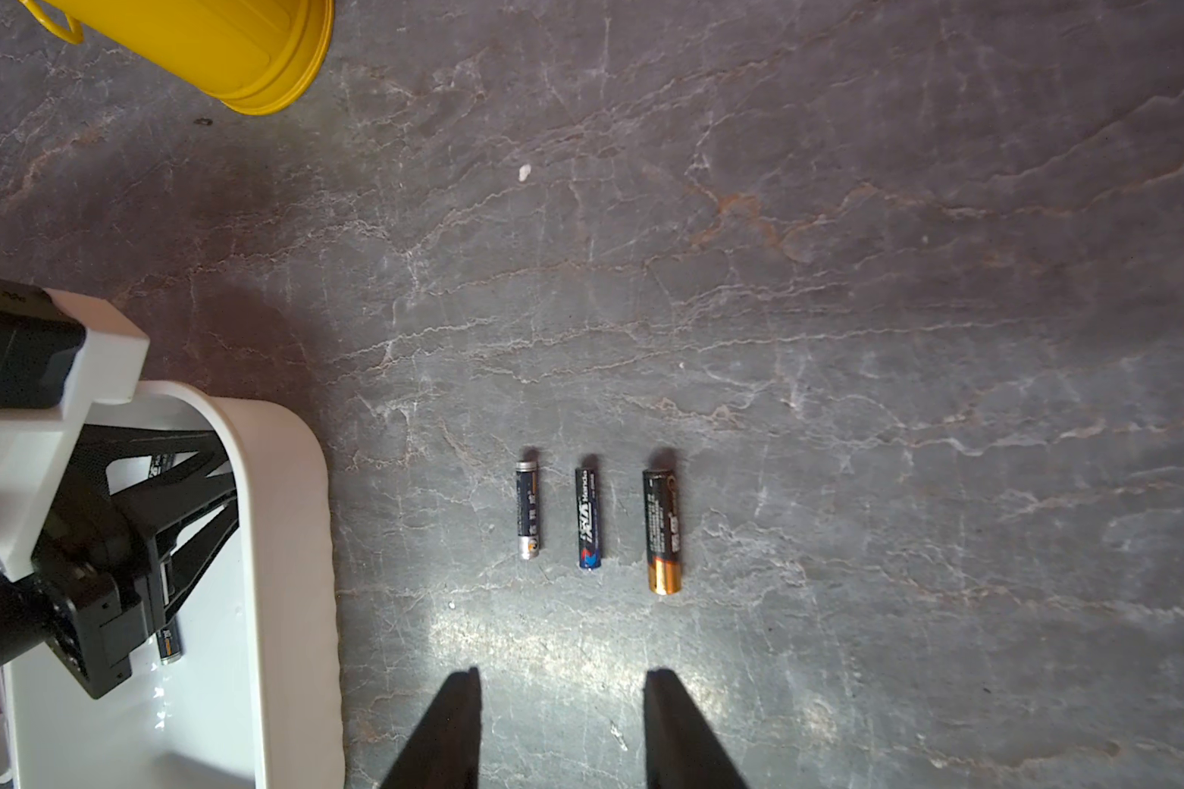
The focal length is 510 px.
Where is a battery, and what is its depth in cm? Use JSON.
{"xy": [662, 489], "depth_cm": 21.5}
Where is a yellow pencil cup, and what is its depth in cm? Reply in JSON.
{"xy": [232, 28], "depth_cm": 23.0}
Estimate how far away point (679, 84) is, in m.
0.220
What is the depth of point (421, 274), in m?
0.258
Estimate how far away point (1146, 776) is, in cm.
18.3
